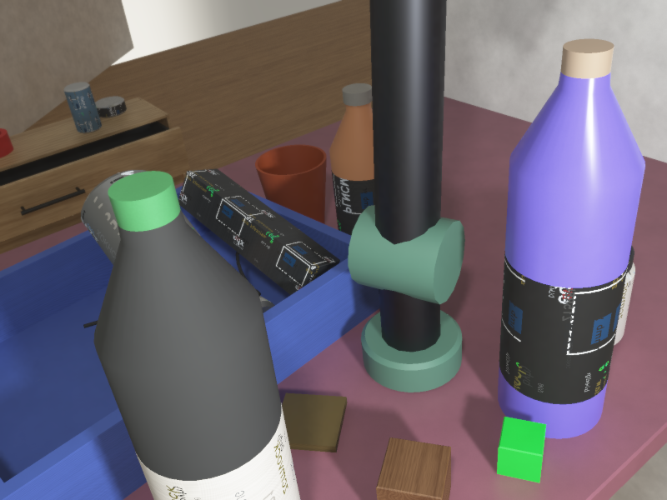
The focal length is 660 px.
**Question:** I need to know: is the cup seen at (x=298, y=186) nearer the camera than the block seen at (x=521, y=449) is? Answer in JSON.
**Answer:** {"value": false}

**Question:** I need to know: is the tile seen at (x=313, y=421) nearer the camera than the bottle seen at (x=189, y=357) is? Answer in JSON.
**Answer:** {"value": false}

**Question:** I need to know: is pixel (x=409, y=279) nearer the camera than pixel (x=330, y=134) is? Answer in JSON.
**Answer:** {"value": true}

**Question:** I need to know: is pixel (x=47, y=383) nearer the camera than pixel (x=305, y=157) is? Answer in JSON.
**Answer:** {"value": true}

